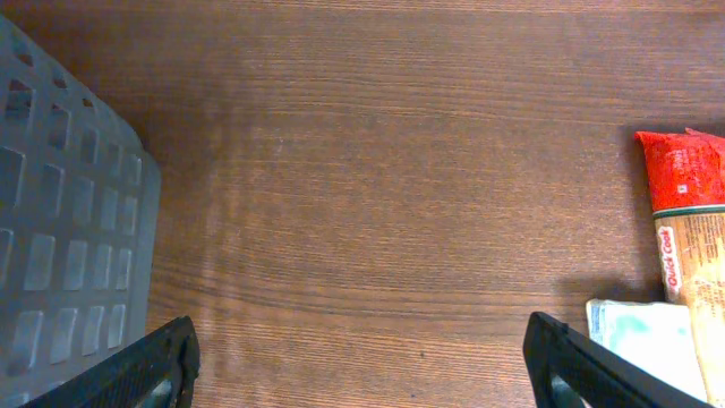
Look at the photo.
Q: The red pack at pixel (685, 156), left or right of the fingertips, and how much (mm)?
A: 230 millimetres to the right
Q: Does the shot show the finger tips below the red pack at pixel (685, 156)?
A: yes
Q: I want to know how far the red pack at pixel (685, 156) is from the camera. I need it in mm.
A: 259 millimetres
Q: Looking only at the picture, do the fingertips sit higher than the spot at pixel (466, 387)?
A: yes
